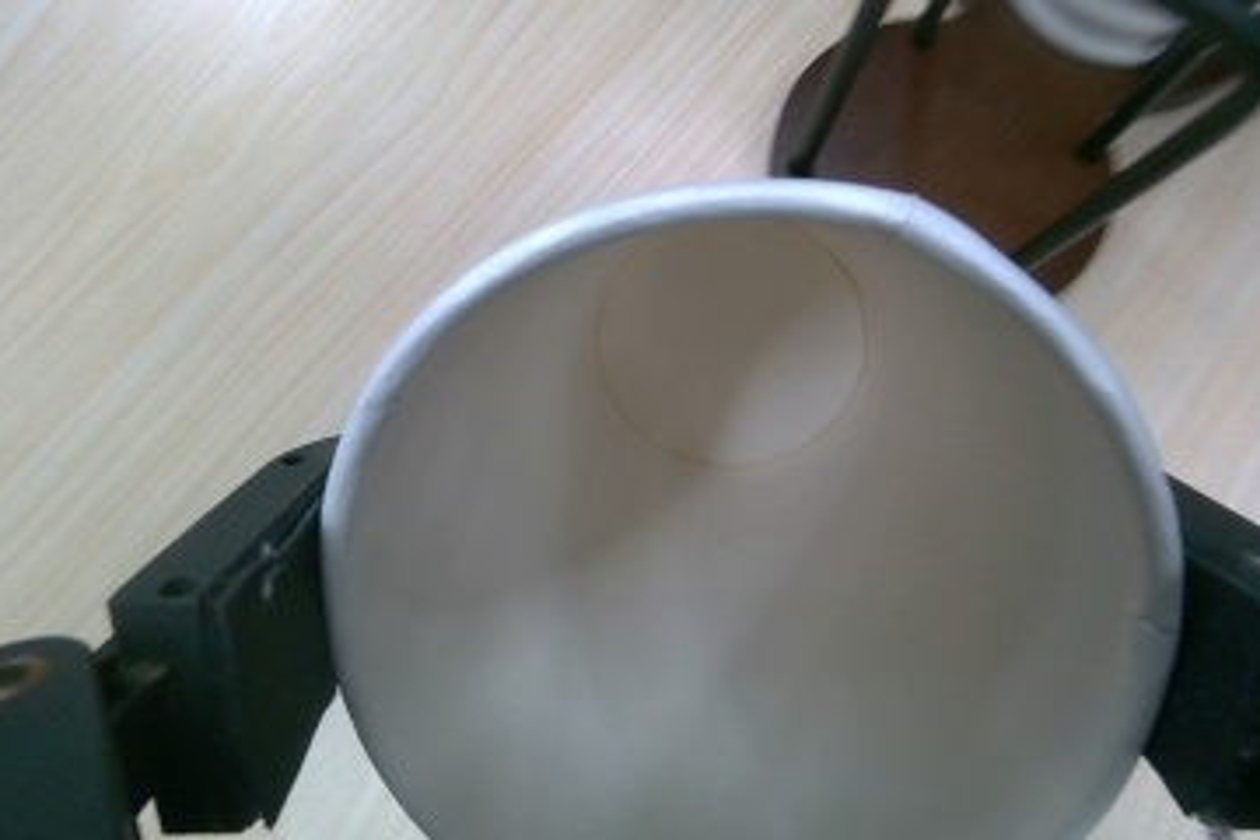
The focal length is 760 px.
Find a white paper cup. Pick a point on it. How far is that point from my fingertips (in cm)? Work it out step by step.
Where the fingertips would meet: pixel (688, 463), depth ≈ 11.2 cm
White paper cup: pixel (750, 519), depth ≈ 13.2 cm
Ahead = object depth − fingertip depth = 13.2 − 11.2 = 2.0 cm
Right of the fingertips ≈ 1.3 cm
Down from the fingertips ≈ 1.1 cm
Total distance = √(ahead² + right² + down²) = √(2.0² + 1.3² + 1.1²) = 2.6 cm
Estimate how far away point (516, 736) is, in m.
0.09
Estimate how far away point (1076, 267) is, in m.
0.23
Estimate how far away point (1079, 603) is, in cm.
7.5
